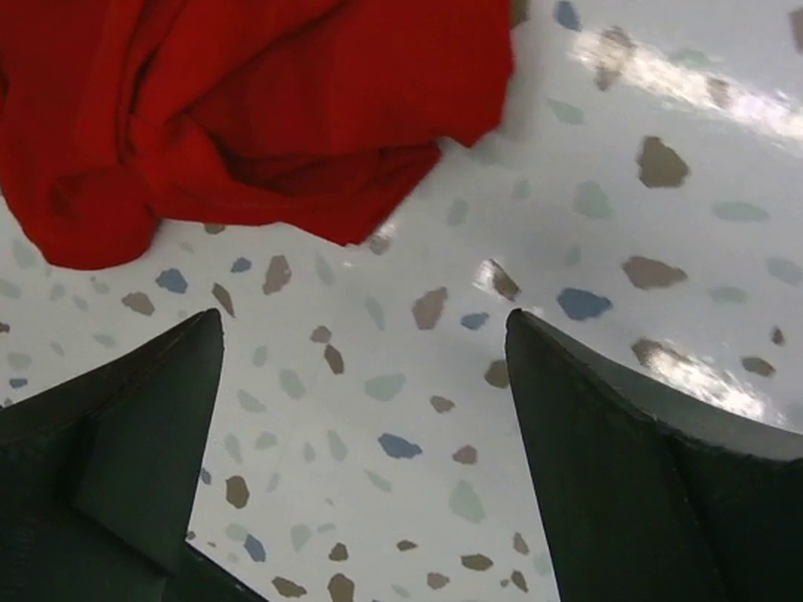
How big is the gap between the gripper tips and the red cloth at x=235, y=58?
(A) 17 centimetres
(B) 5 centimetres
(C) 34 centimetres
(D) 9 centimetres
D

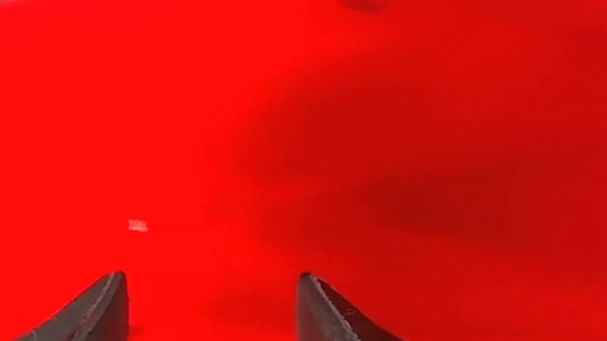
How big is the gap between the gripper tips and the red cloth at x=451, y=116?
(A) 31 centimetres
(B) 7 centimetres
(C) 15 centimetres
B

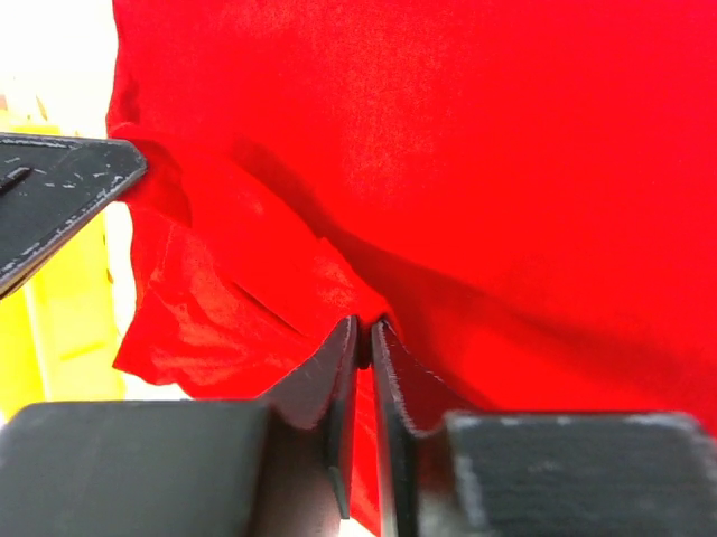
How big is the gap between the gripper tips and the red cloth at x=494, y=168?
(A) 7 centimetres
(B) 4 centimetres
A

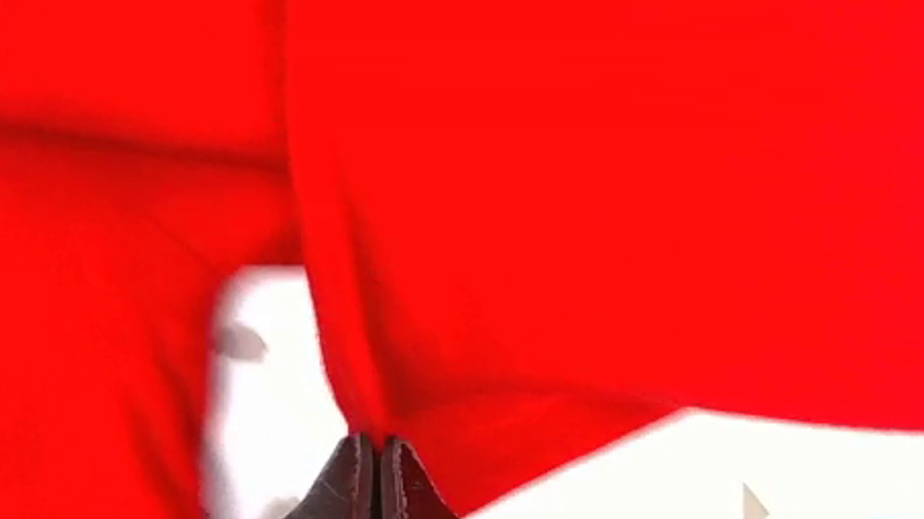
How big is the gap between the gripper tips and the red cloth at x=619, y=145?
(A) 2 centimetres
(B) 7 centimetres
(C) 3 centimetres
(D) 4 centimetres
B

